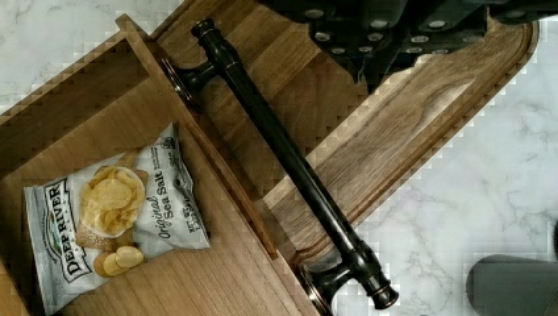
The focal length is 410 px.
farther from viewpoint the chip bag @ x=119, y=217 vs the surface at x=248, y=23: surface at x=248, y=23
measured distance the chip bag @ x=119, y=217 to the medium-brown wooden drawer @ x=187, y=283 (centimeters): 10
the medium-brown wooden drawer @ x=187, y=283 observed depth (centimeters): 41
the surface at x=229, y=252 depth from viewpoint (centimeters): 41
